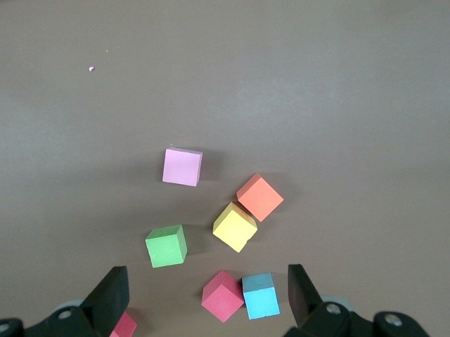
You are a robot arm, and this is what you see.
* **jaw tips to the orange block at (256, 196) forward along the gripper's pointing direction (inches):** 13
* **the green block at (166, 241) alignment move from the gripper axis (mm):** left by 98; down by 113
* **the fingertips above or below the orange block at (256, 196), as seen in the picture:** below
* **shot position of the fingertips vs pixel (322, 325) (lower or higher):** higher
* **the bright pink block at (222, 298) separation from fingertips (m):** 0.41
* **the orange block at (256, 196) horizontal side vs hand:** right
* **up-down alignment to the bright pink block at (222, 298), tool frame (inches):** down by 9
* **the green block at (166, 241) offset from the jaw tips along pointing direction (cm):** 33
